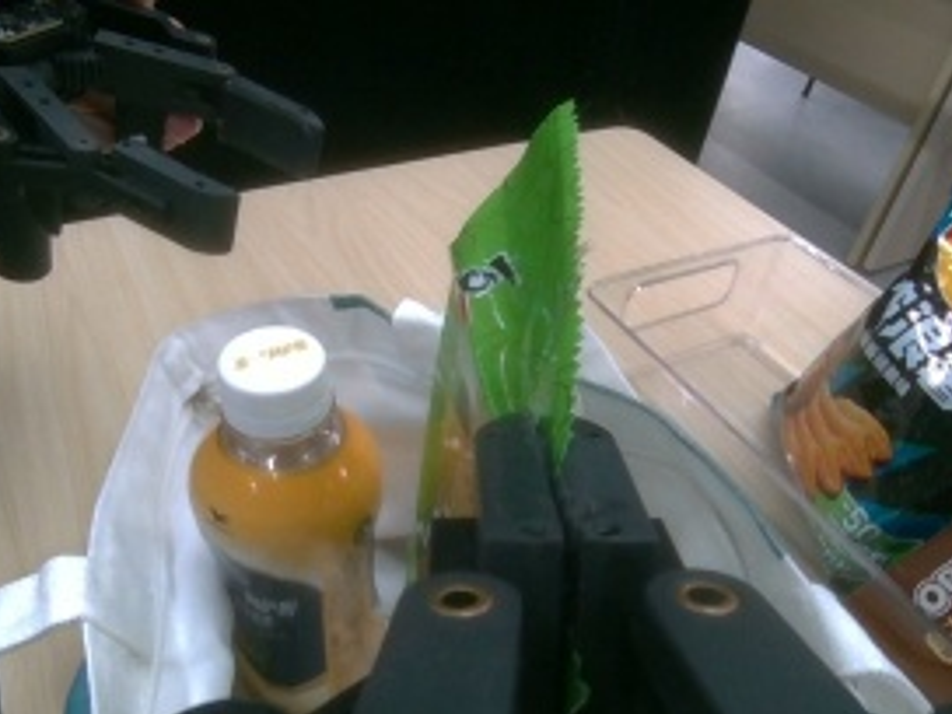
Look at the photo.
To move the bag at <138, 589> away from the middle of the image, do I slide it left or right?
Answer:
left
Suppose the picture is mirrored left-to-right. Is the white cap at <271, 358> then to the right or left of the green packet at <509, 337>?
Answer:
right
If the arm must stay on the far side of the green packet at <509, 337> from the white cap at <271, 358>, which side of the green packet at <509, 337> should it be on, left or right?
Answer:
right
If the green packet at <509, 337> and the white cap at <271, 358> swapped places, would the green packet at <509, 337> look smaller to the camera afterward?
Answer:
yes
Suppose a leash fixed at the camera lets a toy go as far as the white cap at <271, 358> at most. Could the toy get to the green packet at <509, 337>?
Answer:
yes
